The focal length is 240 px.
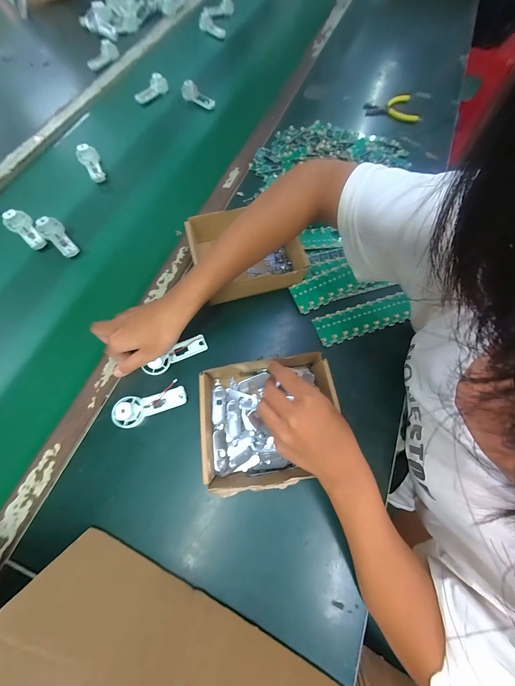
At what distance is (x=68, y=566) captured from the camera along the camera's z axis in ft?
0.821

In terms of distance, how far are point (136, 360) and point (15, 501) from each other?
0.730ft

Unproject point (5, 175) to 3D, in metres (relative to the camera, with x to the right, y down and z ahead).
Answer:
(-0.507, -0.341, 0.487)

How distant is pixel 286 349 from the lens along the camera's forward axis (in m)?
0.376

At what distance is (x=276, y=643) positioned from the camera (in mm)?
263

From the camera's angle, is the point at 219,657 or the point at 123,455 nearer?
the point at 219,657

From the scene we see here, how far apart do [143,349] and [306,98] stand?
740mm

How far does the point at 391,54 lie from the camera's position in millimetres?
702

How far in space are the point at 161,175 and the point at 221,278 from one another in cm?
68.2

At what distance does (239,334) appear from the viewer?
38.2 cm

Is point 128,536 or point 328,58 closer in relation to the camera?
point 128,536

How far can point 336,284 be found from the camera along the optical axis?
1.316 feet

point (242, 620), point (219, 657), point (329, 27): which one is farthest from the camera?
point (329, 27)

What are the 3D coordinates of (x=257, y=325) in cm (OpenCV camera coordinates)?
(0.1, -3.1, 38.8)

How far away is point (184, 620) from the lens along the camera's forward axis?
9.83 inches

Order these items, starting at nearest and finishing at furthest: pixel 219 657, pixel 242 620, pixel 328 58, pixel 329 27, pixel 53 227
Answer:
1. pixel 219 657
2. pixel 242 620
3. pixel 53 227
4. pixel 328 58
5. pixel 329 27

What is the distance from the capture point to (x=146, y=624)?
9.22 inches

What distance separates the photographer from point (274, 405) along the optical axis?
0.853ft

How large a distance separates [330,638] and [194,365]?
349 millimetres

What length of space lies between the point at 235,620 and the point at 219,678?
4.5 cm

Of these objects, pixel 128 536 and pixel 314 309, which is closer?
pixel 128 536

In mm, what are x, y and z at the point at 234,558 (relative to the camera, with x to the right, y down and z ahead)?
(-26, 255, 295)

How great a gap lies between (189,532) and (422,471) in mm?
286
